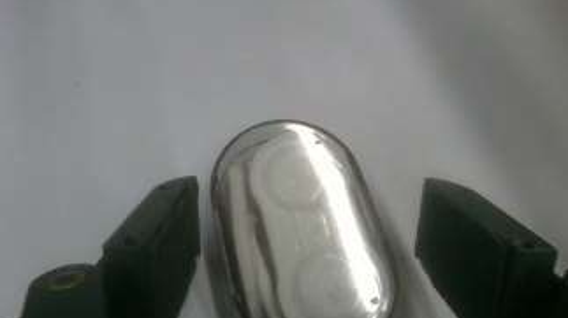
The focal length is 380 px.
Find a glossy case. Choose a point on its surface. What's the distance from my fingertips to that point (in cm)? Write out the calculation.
Where the fingertips would meet: at (304, 198), depth ≈ 11.2 cm
Glossy case: at (301, 243), depth ≈ 9.4 cm
Forward = object depth - fingertip depth = 9.4 - 11.2 = -1.8 cm
Right of the fingertips ≈ -0.2 cm
Down from the fingertips ≈ 1.0 cm
Distance = √(forward² + right² + down²) = √((-1.8)² + (-0.2)² + 1.0²) = 2.1 cm
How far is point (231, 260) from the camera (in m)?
0.09
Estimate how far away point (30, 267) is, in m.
0.11
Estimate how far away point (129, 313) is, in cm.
6.5
